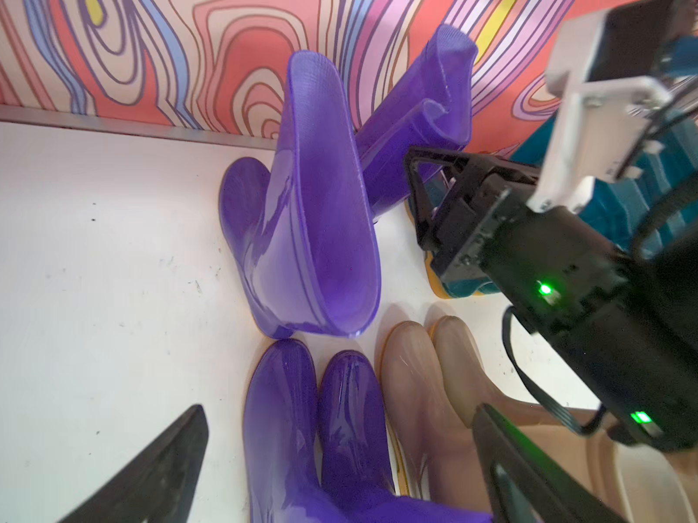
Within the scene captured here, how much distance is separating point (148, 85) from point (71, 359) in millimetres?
326

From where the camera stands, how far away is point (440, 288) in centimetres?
49.2

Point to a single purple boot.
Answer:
(309, 227)

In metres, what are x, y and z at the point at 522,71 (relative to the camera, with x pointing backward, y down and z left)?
(-0.487, -0.294, -0.285)

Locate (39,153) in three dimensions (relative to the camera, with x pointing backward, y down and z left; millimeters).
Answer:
(-345, -124, 381)

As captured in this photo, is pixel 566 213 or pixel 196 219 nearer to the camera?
pixel 566 213

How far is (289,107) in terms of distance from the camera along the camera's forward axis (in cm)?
17.6

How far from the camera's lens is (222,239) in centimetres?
39.7

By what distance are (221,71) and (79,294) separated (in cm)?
31.0

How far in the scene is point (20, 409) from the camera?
10.72 inches

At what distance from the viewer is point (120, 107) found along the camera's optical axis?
0.395 m

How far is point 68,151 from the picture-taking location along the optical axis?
0.358 m

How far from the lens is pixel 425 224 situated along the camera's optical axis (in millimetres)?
210

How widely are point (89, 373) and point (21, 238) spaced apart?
0.539 ft

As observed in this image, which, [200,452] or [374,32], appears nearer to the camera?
[200,452]

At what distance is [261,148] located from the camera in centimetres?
48.5

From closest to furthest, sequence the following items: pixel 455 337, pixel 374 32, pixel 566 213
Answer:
pixel 566 213 → pixel 374 32 → pixel 455 337

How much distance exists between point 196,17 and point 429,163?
0.319 meters
